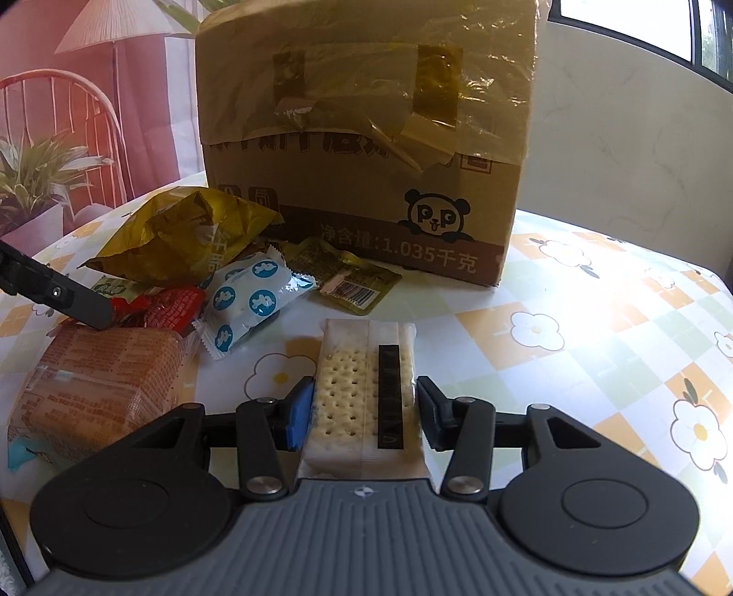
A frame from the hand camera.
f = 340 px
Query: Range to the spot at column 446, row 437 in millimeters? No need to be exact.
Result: Approximately 94 mm.
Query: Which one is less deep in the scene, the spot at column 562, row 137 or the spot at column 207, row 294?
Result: The spot at column 207, row 294 is closer.
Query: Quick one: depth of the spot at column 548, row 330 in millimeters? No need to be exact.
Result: Its depth is about 207 mm.
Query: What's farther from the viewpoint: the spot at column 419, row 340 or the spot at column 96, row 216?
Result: The spot at column 96, row 216, by depth.
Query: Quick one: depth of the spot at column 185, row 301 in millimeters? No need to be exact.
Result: Somewhere near 202 mm.
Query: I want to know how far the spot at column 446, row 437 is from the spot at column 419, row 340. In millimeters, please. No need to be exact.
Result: Looks like 111 mm.
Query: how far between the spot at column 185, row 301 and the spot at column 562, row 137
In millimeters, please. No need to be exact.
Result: 1406 mm or so.
